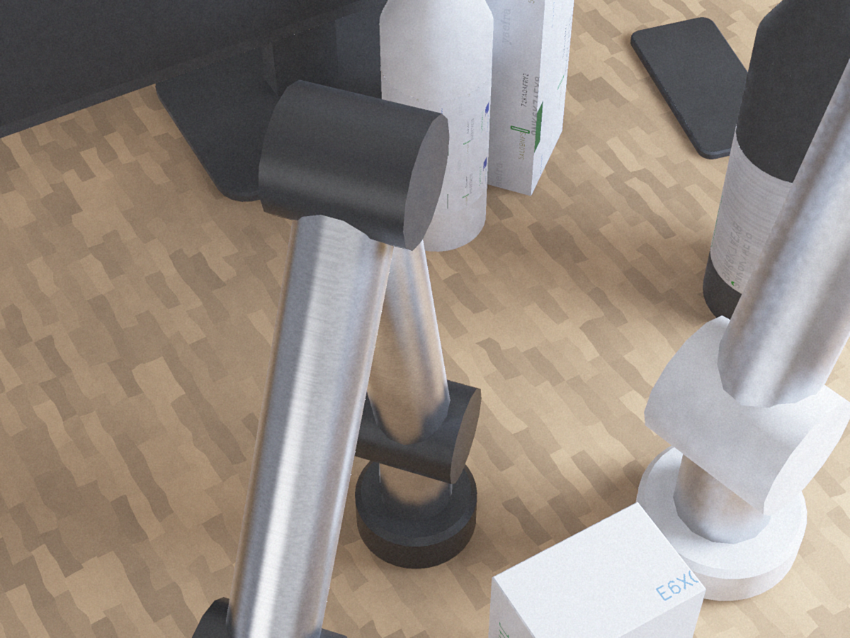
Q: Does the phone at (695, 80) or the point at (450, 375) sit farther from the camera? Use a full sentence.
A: Of the two, the phone at (695, 80) and the point at (450, 375), the farther is the phone at (695, 80).
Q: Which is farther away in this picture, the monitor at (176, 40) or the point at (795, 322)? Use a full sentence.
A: Out of the monitor at (176, 40) and the point at (795, 322), the one further from the camera is the monitor at (176, 40).
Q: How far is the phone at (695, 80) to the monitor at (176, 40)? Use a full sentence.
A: A straight line from the phone at (695, 80) to the monitor at (176, 40) would be 0.422 meters long.
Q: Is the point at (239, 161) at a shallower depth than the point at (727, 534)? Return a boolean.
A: false
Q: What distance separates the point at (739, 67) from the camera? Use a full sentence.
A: The camera is separated from the point at (739, 67) by 1.234 meters.
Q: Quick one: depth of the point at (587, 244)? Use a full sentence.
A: The point at (587, 244) is at a depth of 1.121 meters.
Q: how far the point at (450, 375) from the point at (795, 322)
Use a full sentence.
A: The point at (450, 375) and the point at (795, 322) sit about 0.311 meters from each other.
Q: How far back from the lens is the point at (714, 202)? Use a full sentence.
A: The picture puts the point at (714, 202) at a depth of 1.148 meters.
